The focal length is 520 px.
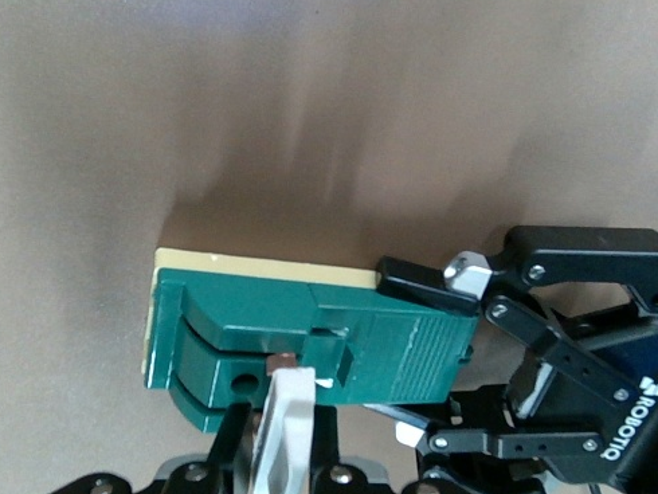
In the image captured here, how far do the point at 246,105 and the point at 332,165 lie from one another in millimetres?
37

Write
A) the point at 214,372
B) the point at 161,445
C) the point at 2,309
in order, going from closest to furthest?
1. the point at 214,372
2. the point at 2,309
3. the point at 161,445

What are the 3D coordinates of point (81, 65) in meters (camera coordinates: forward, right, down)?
(0.153, -0.074, -0.054)

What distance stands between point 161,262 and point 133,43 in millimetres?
69

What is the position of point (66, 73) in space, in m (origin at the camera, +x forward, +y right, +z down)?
(0.153, -0.079, -0.052)

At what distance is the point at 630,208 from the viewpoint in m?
0.232

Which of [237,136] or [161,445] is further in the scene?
[161,445]

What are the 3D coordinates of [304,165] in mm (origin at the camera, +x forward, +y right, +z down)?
(185, -9, -29)

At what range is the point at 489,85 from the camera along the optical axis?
190mm

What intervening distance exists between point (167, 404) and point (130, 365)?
2.5 centimetres

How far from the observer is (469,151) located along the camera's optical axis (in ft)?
0.654

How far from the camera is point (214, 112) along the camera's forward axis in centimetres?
16.9

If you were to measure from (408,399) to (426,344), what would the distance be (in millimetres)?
26

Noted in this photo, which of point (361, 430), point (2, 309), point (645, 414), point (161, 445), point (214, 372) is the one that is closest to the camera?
point (214, 372)

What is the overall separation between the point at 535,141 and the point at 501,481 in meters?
0.145

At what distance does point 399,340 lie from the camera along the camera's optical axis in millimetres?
190

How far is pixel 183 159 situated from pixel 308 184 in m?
0.044

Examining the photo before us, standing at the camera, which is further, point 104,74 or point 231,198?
point 231,198

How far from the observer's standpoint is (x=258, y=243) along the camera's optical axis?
193 millimetres

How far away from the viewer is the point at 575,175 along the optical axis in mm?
217

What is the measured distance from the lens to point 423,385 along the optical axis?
0.204 m

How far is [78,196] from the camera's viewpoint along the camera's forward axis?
16.9 centimetres
